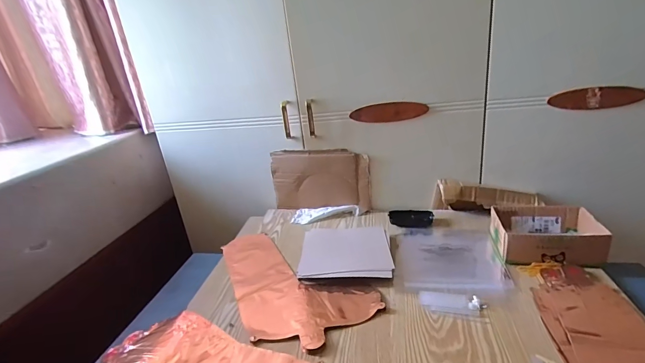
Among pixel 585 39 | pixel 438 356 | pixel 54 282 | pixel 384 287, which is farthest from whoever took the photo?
pixel 54 282

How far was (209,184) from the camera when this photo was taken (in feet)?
4.14

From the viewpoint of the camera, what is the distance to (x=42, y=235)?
0.93 metres

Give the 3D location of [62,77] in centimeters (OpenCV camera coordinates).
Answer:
(-93.7, -37.3, 123.6)

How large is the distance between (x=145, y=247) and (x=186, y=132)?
45.0cm

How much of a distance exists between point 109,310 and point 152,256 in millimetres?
223

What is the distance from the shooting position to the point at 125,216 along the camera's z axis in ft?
3.80

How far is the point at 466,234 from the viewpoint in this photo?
85.2 centimetres

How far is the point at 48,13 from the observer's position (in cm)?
116.9

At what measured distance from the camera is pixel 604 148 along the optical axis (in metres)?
0.85

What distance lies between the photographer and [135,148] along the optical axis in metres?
1.20

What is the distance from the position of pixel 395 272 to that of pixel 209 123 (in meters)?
0.81

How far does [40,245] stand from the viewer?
923 mm

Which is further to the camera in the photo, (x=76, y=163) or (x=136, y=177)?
(x=136, y=177)

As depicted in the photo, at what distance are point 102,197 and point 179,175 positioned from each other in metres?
0.24

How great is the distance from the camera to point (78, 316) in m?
1.00

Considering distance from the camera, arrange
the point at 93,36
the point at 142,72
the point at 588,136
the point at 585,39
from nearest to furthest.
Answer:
1. the point at 585,39
2. the point at 588,136
3. the point at 142,72
4. the point at 93,36

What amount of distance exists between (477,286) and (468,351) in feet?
0.55

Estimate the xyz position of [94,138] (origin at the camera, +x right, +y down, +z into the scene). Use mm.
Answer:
(-847, -158, 1276)

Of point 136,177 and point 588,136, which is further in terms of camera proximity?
point 136,177

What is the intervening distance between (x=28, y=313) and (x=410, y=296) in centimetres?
91.4

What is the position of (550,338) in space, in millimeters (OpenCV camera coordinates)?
(359, 247, 540)
